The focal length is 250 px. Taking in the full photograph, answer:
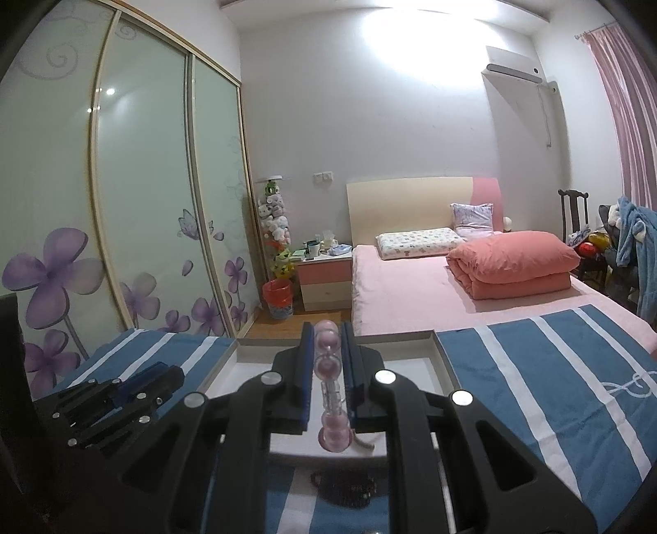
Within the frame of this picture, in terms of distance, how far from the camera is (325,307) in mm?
2106

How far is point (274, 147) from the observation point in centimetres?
210.2

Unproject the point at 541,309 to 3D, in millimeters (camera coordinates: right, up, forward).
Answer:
(968, -190, 825)

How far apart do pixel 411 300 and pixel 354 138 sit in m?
1.55

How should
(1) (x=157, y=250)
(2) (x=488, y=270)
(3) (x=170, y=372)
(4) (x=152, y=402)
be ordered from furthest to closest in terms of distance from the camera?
1. (1) (x=157, y=250)
2. (2) (x=488, y=270)
3. (3) (x=170, y=372)
4. (4) (x=152, y=402)

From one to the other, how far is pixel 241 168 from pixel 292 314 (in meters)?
1.37

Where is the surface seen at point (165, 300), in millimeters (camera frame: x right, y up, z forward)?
(-842, -169, 1112)

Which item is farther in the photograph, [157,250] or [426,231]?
[426,231]

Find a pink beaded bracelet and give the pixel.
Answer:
[329, 368]

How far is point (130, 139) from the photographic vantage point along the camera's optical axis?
819mm

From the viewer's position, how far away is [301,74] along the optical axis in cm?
186.3

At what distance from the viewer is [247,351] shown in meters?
0.39

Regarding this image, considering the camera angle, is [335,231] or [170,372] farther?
[335,231]

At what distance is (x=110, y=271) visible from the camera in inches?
28.23

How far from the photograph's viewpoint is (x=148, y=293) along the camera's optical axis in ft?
3.24

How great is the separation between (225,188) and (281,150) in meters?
0.68

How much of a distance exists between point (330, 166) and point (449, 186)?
1076 mm

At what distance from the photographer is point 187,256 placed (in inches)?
52.31
